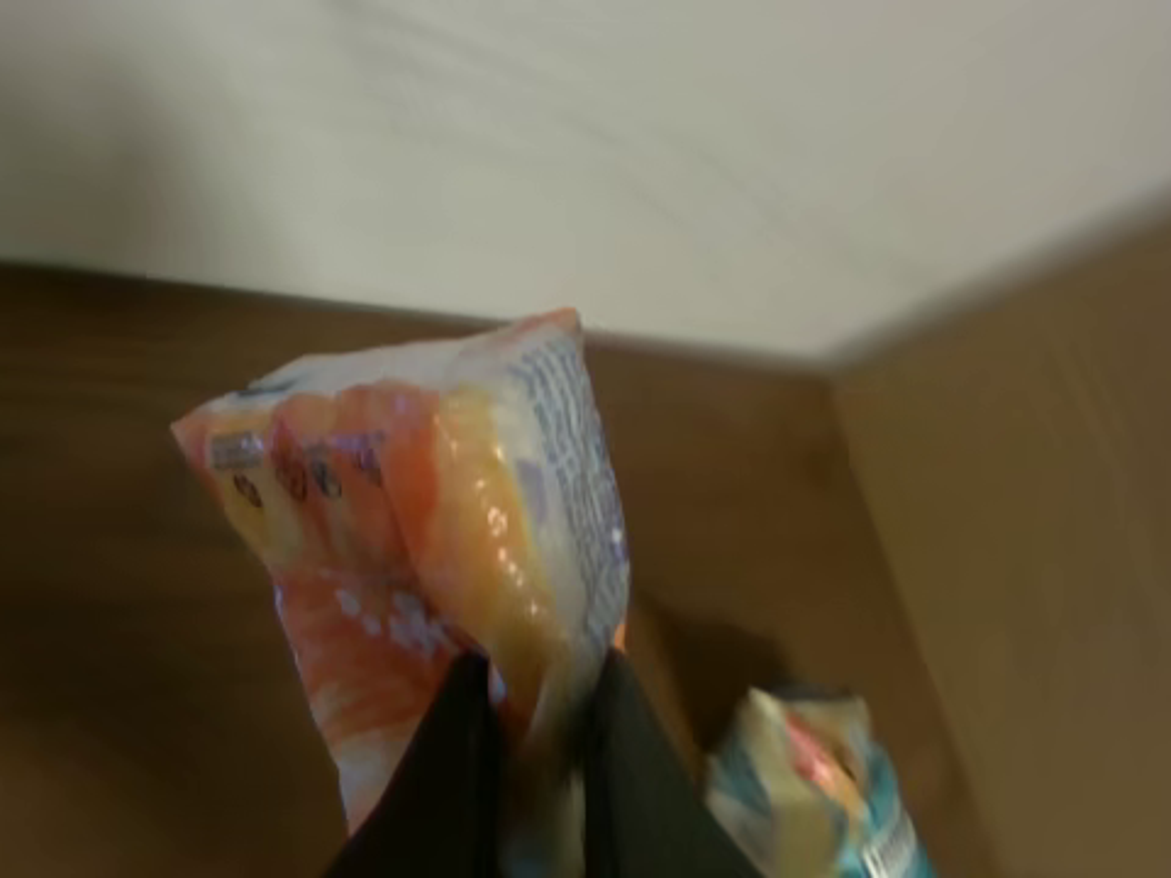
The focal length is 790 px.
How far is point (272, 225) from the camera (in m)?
0.307
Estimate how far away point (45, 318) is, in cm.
28.6
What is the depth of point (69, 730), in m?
0.245
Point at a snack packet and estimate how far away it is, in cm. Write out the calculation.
Position in the image: (806, 803)
Edge pixels: (708, 784), (896, 784)
Size in pixels = 896 - 708 = 188 px
Actual size: about 9.0 cm
Distance = focal length * actual size / size in pixels = 790 * 9.0 / 188 = 37.8 cm
